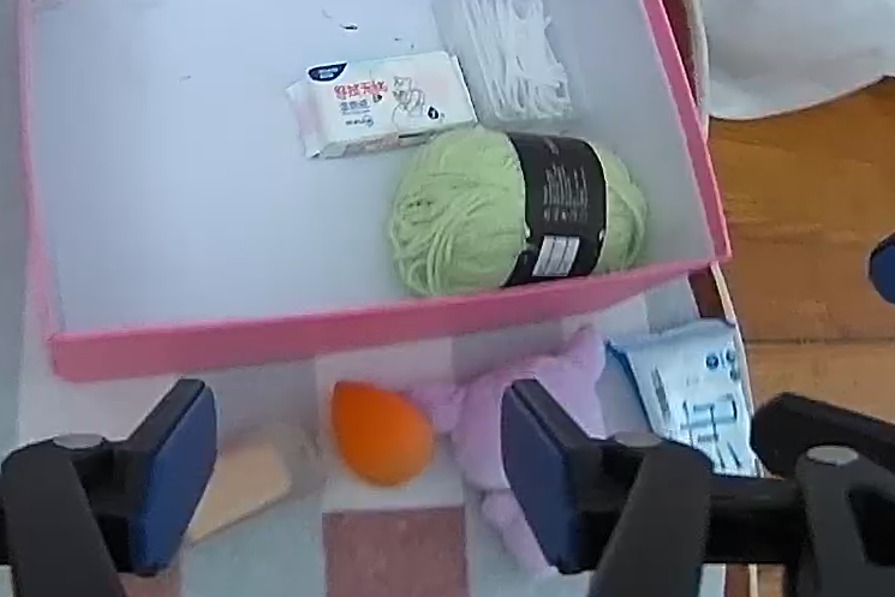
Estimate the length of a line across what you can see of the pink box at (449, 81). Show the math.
Physical size ≈ 31.6 cm
Endpoints: (23, 120), (679, 61)
Size in pixels = √((679 − 23)² + (120 − 61)²) = 659 px
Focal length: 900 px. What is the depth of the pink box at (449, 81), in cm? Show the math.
Depth = focal length × physical size / size in pixels = 900 × 31.6 / 659 = 43.2 cm
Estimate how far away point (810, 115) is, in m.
0.589
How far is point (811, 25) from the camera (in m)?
0.462
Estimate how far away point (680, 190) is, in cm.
40.1
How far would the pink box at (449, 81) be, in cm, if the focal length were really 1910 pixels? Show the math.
Depth = focal length × physical size / size in pixels = 1910 × 31.6 / 659 = 91.6 cm
